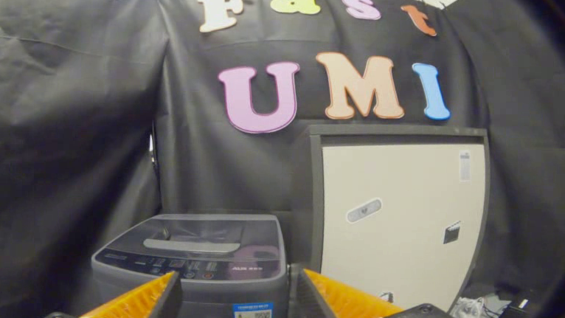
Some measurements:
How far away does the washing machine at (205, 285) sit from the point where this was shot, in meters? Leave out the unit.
0.262
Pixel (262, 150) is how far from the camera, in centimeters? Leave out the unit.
57.3
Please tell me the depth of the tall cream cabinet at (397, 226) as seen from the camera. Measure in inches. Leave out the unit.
12.4
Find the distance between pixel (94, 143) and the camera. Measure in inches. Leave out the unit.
16.6
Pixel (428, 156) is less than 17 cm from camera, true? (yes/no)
no
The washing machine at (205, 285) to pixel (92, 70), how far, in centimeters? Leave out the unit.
55.6
